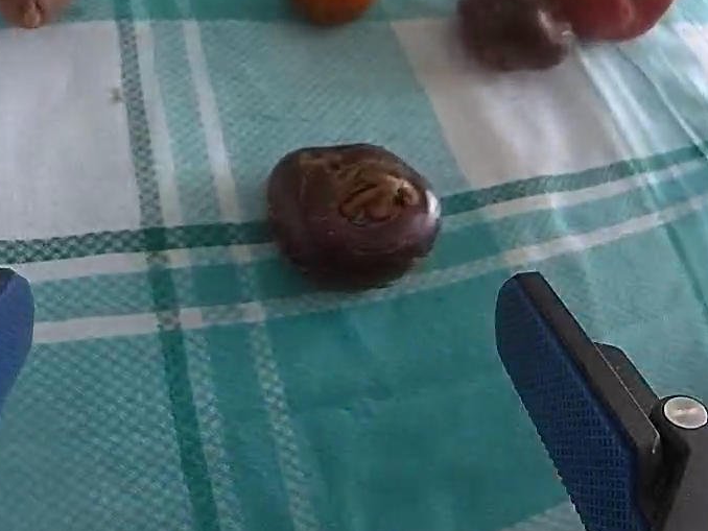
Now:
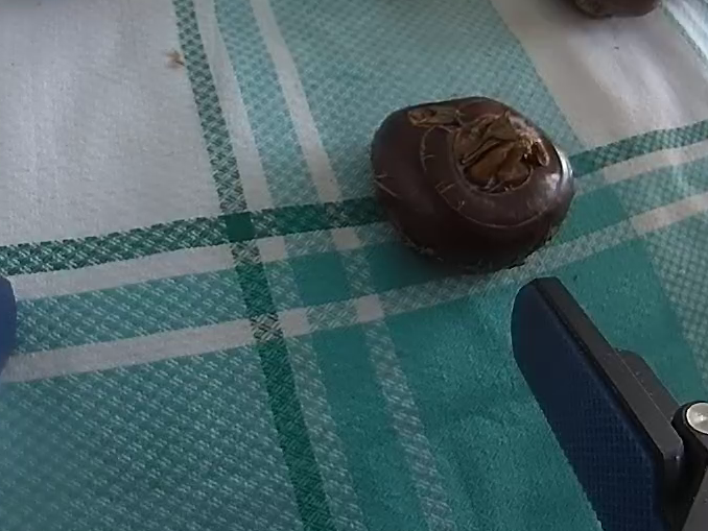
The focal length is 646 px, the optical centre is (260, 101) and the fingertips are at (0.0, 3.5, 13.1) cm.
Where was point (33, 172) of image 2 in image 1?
out of view
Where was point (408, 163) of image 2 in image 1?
[291, 197]
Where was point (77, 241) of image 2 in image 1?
[26, 242]
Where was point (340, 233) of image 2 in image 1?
[237, 249]
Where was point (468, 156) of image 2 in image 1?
[342, 195]
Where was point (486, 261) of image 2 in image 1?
[356, 281]
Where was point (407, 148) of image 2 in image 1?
[292, 184]
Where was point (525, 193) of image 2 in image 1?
[390, 228]
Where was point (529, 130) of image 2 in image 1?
[401, 175]
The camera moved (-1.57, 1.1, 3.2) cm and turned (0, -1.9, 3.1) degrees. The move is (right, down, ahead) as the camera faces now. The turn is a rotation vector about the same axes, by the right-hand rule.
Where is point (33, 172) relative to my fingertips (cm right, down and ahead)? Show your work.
In image 1: out of view, so can't triangulate
Estimated depth ≈ 13.4 cm
Right of the camera ≈ -4.9 cm
Down from the camera ≈ 1.5 cm
From the fingertips = (right, down, depth) - fingertips = (-4.9, 1.5, 13.4) - (0.0, 3.5, 13.1) = (-4.9, -2.0, 0.3) cm
Between the fingers? maybe
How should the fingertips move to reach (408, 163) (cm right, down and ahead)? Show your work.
In image 1: (291, 197)
Lens distortion: small
With the camera's turn undone = (291, 197) rotated by (0, 1.9, -3.1) degrees = (318, 195)
Parallax in x = 318 - 408 = -90 px
Pixels from centre = 318 - 260 = 58 px
Depth = (focal length · move right - pixels from centre · move ahead) / parallax = (646 · (-1.57) - 58 · 3.2) / (-90) = (-1014.22 - 185.6) / (-90) = -1199.82 / (-90) = 13.3 cm
Right of the camera = (x - centre x) · depth / focal length = (408 - 260) · 13.3 / 646 = 3.0 cm
Down from the camera = (y - centre y) · depth / focal length = (163 - 101) · 13.3 / 646 = 1.3 cm
From the fingertips = (right, down, depth) - fingertips = (3.0, 1.3, 13.3) - (0.0, 3.5, 13.1) = (3.0, -2.2, 0.2) cm
Between the fingers? no
